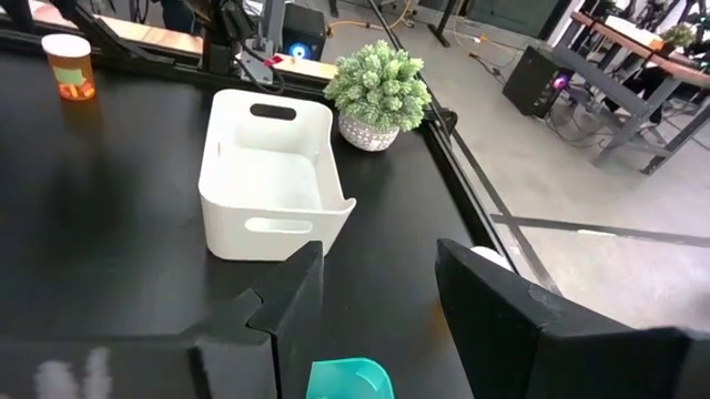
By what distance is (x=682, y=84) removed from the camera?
8.675 ft

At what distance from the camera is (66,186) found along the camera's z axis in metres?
0.35

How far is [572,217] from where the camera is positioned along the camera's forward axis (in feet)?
7.29

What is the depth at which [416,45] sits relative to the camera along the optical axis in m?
4.01

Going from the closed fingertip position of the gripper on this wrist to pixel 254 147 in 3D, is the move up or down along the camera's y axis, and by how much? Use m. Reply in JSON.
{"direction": "up", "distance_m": 0.084}

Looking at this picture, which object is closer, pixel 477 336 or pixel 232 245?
pixel 477 336

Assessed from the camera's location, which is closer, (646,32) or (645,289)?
(645,289)

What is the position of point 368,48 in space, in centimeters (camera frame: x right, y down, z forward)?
(2.1, -20.4, 48.9)

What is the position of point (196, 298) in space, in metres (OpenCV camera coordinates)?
(-0.134, 0.086, 0.308)

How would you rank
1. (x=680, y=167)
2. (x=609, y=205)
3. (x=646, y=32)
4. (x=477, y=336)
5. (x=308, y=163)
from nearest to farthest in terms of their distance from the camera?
(x=477, y=336) → (x=308, y=163) → (x=609, y=205) → (x=646, y=32) → (x=680, y=167)

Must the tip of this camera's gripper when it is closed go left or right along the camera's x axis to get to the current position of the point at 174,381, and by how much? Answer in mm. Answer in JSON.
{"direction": "left", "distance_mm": 29}

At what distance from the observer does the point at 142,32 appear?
24.26 inches

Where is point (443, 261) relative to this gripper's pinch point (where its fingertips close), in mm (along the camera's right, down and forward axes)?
(15, -1, -8)

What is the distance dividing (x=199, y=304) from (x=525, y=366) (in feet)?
0.97

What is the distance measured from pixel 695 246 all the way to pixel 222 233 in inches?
124.23

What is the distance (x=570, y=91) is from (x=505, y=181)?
1.77m

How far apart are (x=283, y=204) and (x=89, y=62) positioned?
303mm

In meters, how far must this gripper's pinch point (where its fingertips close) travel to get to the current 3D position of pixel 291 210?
0.21

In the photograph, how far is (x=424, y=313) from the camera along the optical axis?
36.3 cm

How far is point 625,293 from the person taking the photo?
5.973 feet

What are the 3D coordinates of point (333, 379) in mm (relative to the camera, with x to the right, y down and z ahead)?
(-14, 124, 246)

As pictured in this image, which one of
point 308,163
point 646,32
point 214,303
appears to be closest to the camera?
point 214,303

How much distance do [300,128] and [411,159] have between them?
19.5cm

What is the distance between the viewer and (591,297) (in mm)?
1726

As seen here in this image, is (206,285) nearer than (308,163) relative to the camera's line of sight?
Yes

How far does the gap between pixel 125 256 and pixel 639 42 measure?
346.1 centimetres

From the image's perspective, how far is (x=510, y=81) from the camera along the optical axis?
11.224 feet
